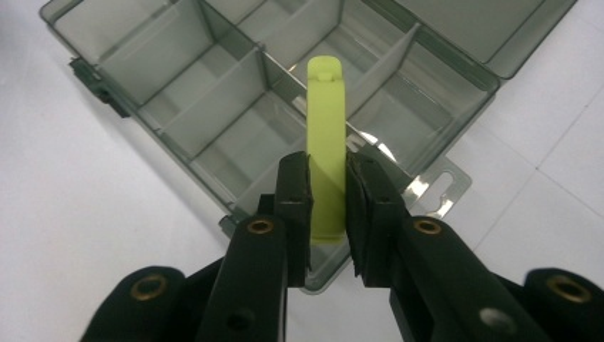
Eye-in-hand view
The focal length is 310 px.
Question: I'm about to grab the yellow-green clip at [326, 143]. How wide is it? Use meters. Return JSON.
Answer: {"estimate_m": 0.013}

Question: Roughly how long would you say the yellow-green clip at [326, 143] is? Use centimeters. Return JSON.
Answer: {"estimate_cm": 6.9}

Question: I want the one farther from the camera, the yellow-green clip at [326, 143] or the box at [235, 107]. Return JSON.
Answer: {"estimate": "box"}

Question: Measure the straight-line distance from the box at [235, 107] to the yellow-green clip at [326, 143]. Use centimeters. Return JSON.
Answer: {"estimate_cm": 8.7}

